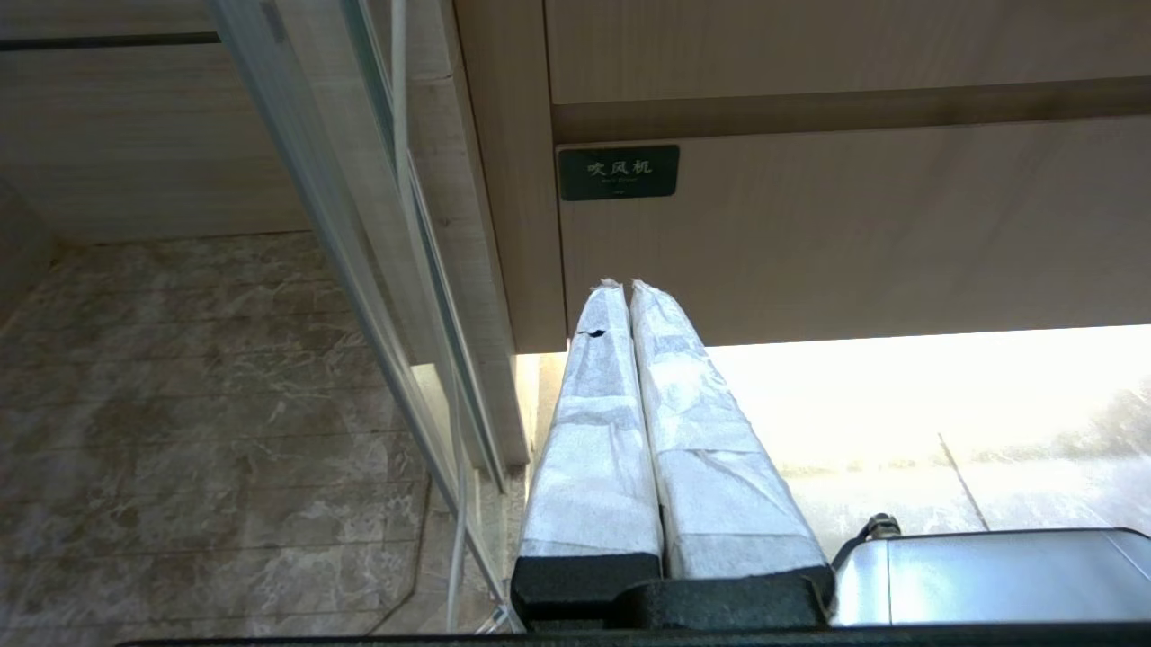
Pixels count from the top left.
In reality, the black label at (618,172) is 5 centimeters wide.
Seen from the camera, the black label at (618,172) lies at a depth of 49 centimeters.
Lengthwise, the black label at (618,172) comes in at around 10 centimeters.
